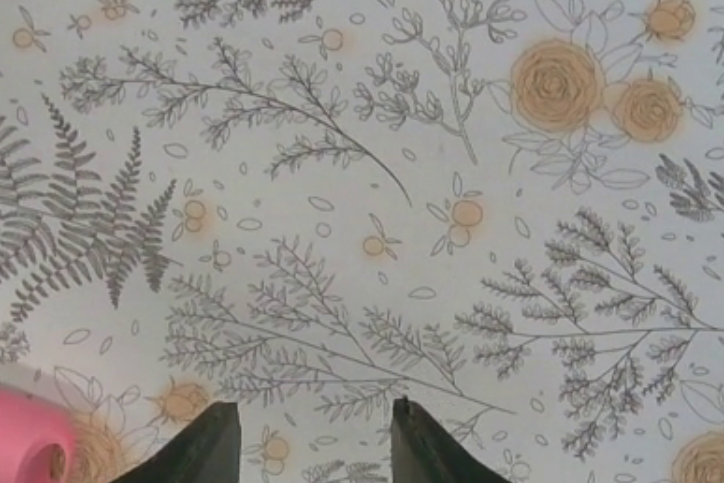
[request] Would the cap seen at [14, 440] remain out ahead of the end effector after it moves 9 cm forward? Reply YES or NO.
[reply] NO
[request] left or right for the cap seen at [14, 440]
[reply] left
